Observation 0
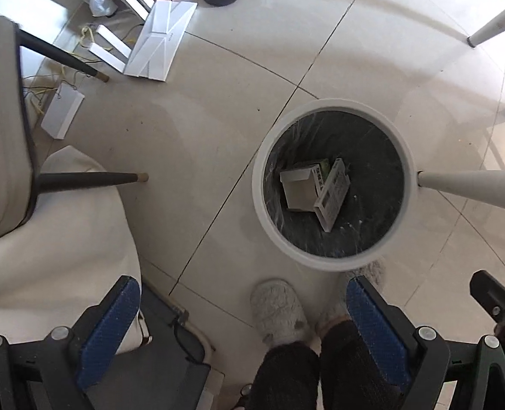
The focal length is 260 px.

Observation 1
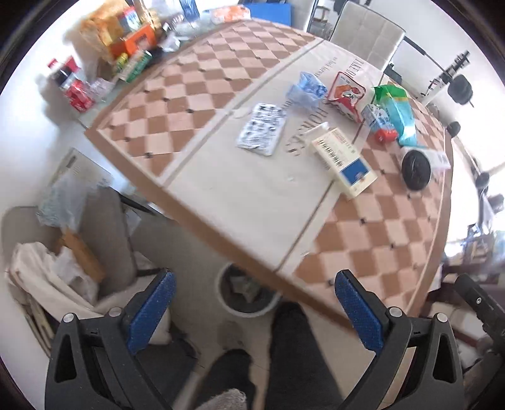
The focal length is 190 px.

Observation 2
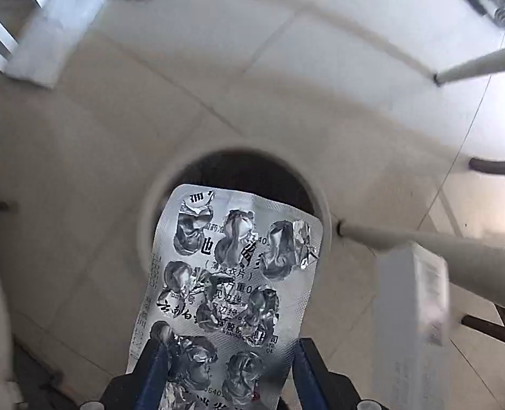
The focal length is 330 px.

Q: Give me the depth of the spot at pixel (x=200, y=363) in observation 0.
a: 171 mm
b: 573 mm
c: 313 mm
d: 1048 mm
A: b
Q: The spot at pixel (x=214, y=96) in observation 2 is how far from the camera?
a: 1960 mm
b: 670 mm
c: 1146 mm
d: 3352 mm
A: b
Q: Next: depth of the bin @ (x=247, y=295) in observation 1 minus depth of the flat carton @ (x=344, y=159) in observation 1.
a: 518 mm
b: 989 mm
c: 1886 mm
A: a
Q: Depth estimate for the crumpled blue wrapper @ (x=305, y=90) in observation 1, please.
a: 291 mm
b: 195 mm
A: a
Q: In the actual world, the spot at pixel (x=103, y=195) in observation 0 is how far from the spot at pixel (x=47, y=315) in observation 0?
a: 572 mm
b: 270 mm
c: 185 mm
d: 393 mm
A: b
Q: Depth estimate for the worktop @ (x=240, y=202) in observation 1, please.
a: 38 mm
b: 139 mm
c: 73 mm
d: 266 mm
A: d
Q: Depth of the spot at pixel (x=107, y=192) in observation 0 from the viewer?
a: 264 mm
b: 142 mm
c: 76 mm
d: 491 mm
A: d
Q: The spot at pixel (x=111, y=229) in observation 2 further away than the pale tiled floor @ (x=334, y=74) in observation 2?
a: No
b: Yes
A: a
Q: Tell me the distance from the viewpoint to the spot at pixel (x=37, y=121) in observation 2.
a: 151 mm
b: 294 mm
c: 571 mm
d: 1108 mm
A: c
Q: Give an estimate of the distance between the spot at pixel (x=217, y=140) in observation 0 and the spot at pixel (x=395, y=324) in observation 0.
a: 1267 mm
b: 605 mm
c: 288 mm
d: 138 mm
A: b
